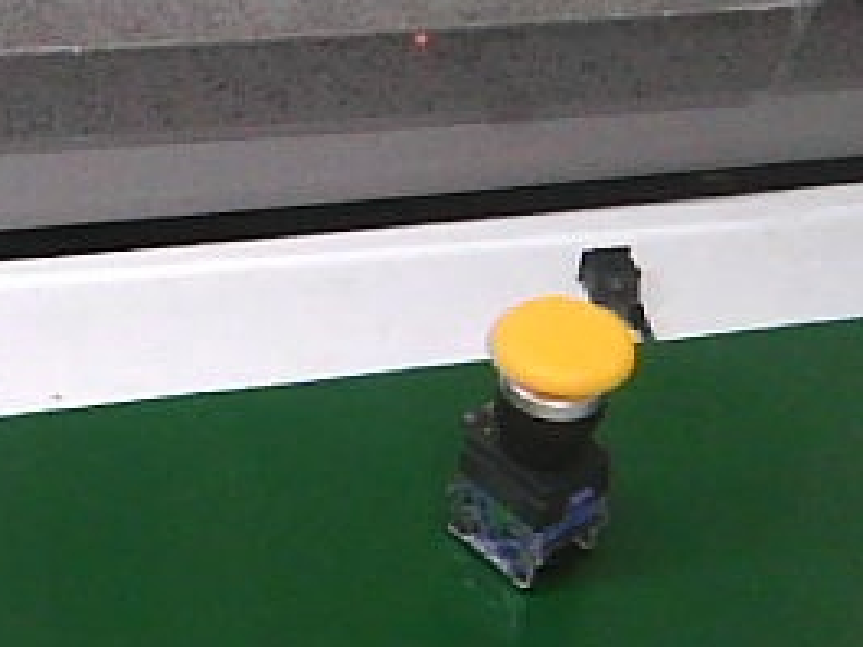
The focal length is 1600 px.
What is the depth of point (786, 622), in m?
0.440
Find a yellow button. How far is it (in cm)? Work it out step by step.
Position in the image: (560, 348)
Opposite edges: (491, 348), (635, 348)
Size in pixels = 635 − 491 = 144 px
Real size ≈ 3.6 cm
Depth = focal length × real size ÷ size in pixels = 1600 × 3.6 ÷ 144 = 40.0 cm
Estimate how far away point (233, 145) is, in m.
0.654
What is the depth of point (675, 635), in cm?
43.6
